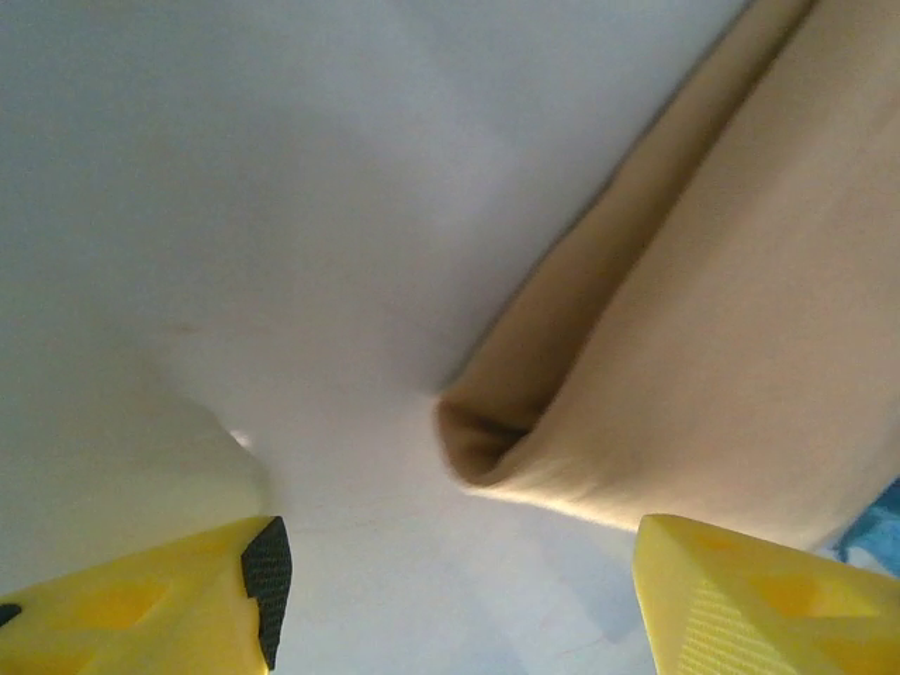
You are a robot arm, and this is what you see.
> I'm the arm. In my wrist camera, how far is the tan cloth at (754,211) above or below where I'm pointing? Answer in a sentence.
The tool-frame vertical offset from the gripper line to the tan cloth at (754,211) comes out to 4.9 centimetres up.
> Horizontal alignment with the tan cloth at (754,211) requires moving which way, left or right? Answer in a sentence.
Aligning the TCP with the tan cloth at (754,211) requires a shift to the right.
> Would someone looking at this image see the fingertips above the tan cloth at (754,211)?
No.
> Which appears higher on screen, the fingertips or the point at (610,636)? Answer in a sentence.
The fingertips are higher in the frame.
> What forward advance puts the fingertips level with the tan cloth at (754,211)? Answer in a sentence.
Depth-wise, along the approach, the tan cloth at (754,211) lies in front of the fingers by 3.3 centimetres.
